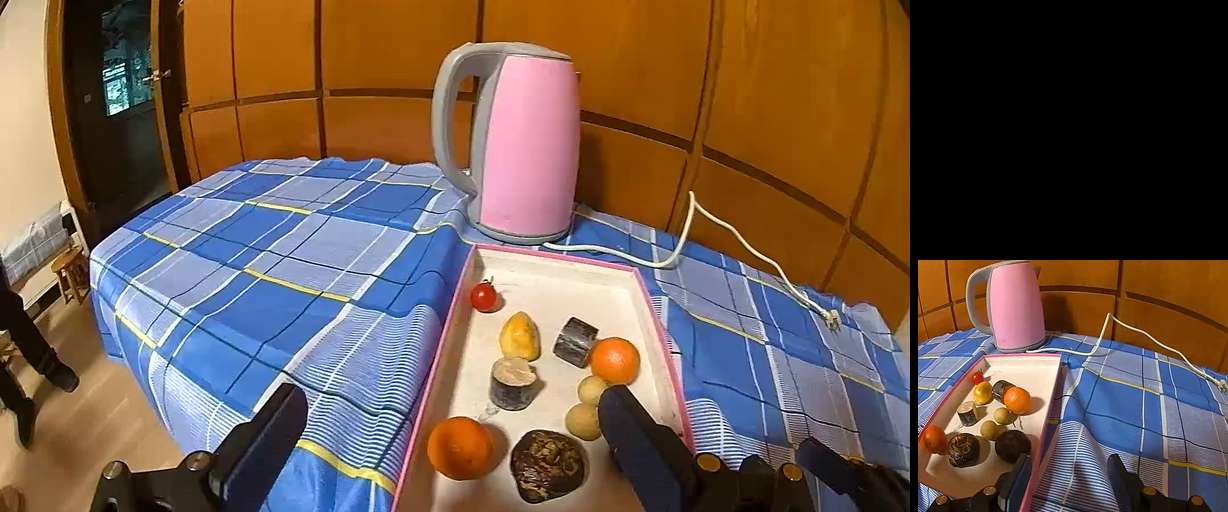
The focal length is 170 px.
Depth-wise, the spot at pixel (1074, 347) exceeds the spot at pixel (1009, 407) by 21.6cm.
In this photo, of the pink kettle at (1016, 308) and the spot at pixel (950, 329), the one closer to the camera is the pink kettle at (1016, 308).
Relative to the camera, the spot at pixel (930, 380) sits at a depth of 34.7cm.
The camera sees the spot at pixel (1041, 443) at a depth of 18.3cm.
The spot at pixel (1176, 505) has a depth from the camera of 5.6cm.
From the viewpoint of this photo, the spot at pixel (934, 373) is 37.7cm away.
